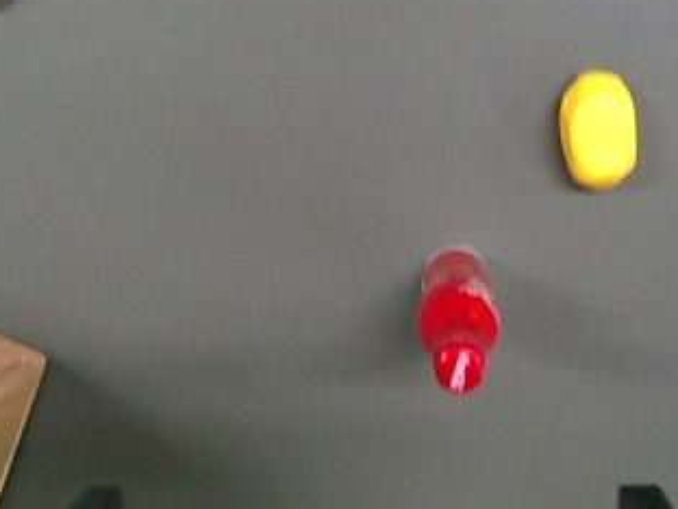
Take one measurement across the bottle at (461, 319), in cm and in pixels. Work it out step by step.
Actual size ≈ 4.8 cm
Endpoints: (420, 319), (498, 319)
Size in the image = 498 − 420 = 78 px
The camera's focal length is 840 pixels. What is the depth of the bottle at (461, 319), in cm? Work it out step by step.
Distance = focal length × actual size ÷ size in the image = 840 × 4.8 ÷ 78 = 51.7 cm
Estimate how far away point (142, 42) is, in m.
0.61
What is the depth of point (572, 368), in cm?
64.9
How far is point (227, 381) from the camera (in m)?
0.66
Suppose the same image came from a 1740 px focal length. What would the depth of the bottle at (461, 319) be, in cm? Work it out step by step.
Distance = focal length × actual size ÷ size in the image = 1740 × 4.8 ÷ 78 = 107.1 cm
